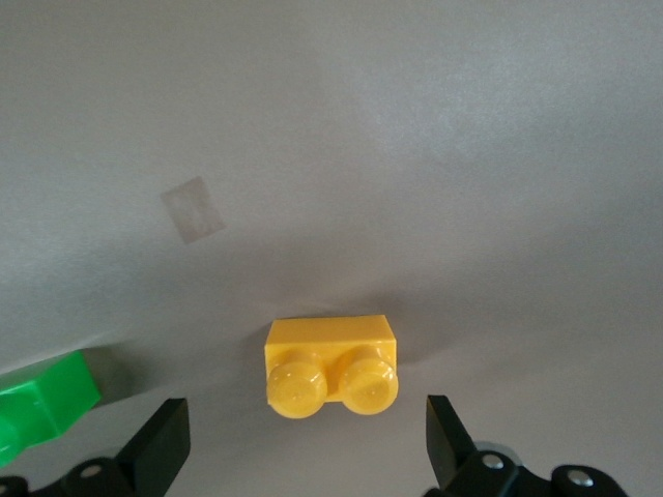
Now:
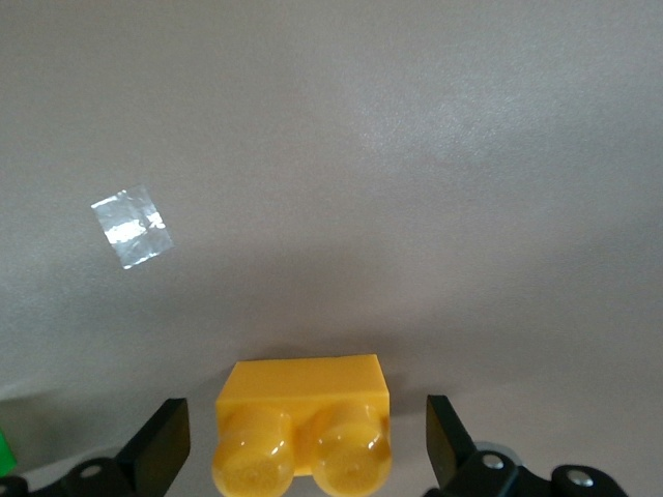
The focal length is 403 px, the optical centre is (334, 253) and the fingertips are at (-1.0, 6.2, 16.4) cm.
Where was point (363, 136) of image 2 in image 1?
[377, 140]
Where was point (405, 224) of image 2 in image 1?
[409, 211]
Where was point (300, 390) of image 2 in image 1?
[327, 338]
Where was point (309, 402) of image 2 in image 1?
[334, 347]
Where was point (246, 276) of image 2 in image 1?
[281, 252]
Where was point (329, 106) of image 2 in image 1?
[351, 116]
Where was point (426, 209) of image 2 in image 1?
[426, 200]
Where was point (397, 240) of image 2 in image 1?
[403, 224]
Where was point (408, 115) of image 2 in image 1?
[413, 124]
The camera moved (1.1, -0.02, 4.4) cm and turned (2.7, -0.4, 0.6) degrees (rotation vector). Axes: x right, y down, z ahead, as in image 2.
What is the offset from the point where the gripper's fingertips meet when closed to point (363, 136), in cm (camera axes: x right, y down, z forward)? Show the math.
Match in image 1: (377, 140)
Lens distortion: small
Without the rotation = (377, 140) rotated by (-2.7, 0.4, -0.6) degrees = (378, 160)
Shift in y = 160 - 136 = 24 px
Pixels from centre = 160 - 253 = -93 px
Depth = (focal length * move down - pixels from centre * move ahead) / shift = (403 * (-0.02) - (-93) * 4.4) / 24 = (-8.06 - (-409.2)) / 24 = 401.14 / 24 = 16.7 cm
Right of the camera = (x - centre x) * depth / focal length = (363 - 334) * 16.7 / 403 = 1.2 cm
Down from the camera = (y - centre y) * depth / focal length = (136 - 253) * 16.7 / 403 = -4.8 cm
From the fingertips = (right, down, depth) - fingertips = (1.2, -4.8, 16.7) - (-1.0, 6.2, 16.4) = (2.2, -11.0, 0.3) cm
Would closing now pinch that exact spot? no
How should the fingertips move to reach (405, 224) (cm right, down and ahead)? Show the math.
Match in image 1: (409, 211)
Lens distortion: small
Without the rotation = (409, 211) rotated by (-2.7, 0.4, -0.6) degrees = (411, 229)
Shift in x = 411 - 405 = 6 px, too small to triangulate
Estimated depth: about 17.1 cm
Right of the camera = (x - centre x) * depth / focal length = (405 - 334) * 17.1 / 403 = 3.0 cm
Down from the camera = (y - centre y) * depth / focal length = (224 - 253) * 17.1 / 403 = -1.2 cm
From the fingertips = (right, down, depth) - fingertips = (3.0, -1.2, 17.1) - (-1.0, 6.2, 16.4) = (4.0, -7.4, 0.7) cm
Would closing now pinch that exact spot? no
